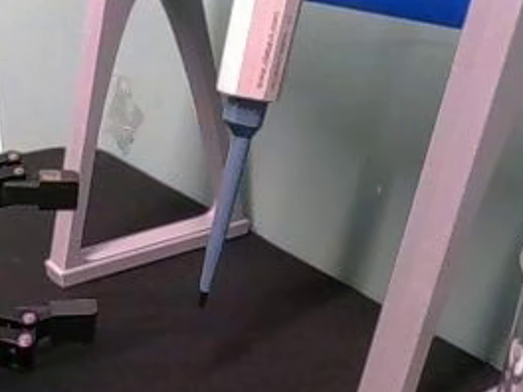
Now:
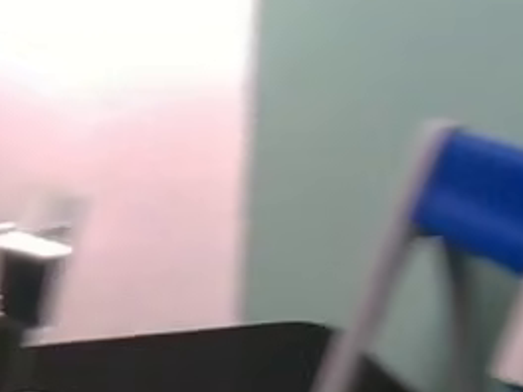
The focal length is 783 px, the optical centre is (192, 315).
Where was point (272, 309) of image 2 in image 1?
[31, 148]
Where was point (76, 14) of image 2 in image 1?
out of view
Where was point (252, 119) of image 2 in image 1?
out of view
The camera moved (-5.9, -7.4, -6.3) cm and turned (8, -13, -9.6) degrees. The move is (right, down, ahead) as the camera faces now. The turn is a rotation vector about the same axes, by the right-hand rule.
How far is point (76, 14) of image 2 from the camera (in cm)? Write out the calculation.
Match in image 1: out of view, so can't triangulate
Estimated depth ~ 96.3 cm
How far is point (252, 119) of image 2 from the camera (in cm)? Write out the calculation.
Match in image 1: out of view, so can't triangulate
Estimated depth ~ 107.0 cm
